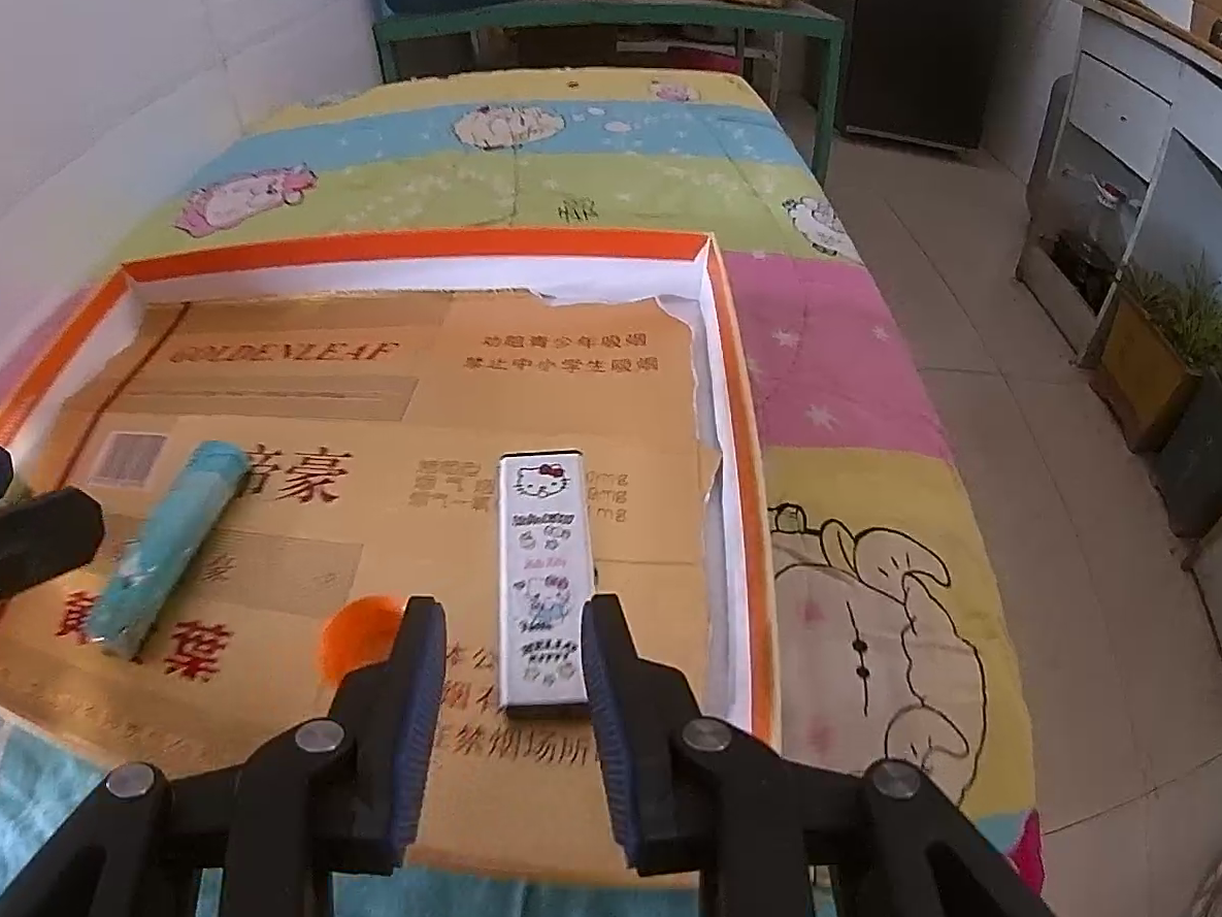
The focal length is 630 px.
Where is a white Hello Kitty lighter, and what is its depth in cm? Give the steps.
Location: (545, 511)
Opposite edges: (500, 583), (593, 582)
Size in pixels = sqrt((593 - 500)^2 + (583 - 582)^2) = 93 px
True size: about 2.4 cm
Depth = focal length * true size / size in pixels = 630 * 2.4 / 93 = 16.3 cm
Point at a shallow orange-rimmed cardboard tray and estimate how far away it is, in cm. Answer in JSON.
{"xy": [372, 370], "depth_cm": 24.5}
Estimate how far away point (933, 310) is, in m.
1.089
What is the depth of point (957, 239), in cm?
128.5
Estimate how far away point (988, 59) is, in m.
1.372
